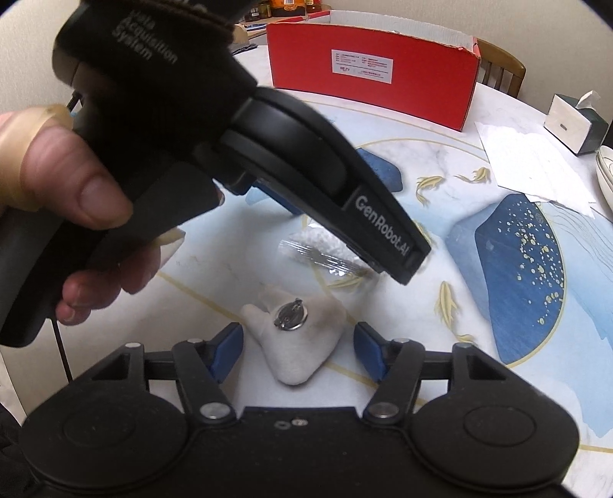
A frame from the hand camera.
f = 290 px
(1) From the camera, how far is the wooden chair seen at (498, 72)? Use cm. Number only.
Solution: 69.7
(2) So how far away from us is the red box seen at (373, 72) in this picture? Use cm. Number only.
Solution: 28.8
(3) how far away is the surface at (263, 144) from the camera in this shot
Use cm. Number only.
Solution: 6.5
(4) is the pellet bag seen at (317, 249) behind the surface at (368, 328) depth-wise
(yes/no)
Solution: Yes
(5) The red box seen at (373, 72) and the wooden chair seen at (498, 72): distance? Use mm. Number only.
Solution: 905
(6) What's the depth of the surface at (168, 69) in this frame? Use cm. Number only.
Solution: 5.0
